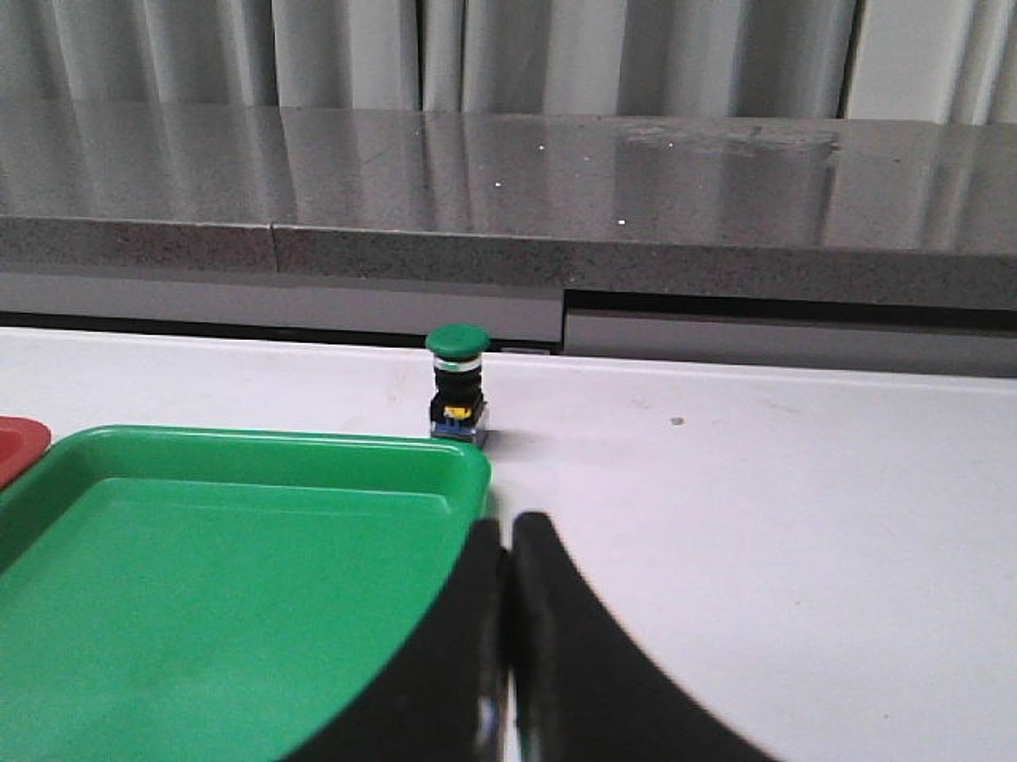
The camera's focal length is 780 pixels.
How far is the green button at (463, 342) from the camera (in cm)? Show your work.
Actual span ≈ 3.6 cm
Opposite edges: (426, 342), (488, 342)
Apparent span = 488 − 426 = 62 px
Depth = focal length × actual span / apparent span = 780 × 3.6 / 62 = 45.3 cm
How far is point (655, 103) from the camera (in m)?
1.156
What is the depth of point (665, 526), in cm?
41.7
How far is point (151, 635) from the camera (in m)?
0.348
